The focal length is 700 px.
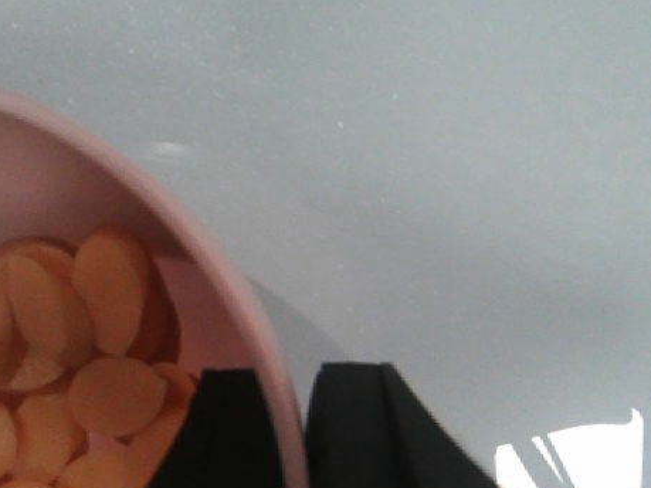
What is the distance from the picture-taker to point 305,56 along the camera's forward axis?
0.160m

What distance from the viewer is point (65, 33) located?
167mm

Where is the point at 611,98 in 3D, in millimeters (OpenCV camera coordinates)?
(61, -31, 153)

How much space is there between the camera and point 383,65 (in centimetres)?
15.8

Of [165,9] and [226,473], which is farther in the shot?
[165,9]

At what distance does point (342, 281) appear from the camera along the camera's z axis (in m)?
0.162

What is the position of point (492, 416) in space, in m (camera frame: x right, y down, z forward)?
(0.036, 0.038, 0.156)

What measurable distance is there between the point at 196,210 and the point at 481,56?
0.241ft

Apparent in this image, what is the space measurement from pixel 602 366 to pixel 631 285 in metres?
0.018

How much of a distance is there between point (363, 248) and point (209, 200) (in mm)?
38

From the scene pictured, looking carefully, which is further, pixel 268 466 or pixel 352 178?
pixel 352 178

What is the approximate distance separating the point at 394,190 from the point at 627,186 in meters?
0.049

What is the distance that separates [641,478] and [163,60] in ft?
0.464

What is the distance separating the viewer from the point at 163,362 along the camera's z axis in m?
0.149

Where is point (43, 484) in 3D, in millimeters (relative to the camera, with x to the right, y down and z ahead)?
(-61, 52, 150)

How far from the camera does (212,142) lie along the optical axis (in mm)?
164

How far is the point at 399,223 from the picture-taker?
0.159 metres

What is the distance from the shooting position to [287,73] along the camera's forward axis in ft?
0.528

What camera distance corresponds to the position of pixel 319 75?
0.160 metres

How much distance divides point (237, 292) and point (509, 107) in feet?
0.241
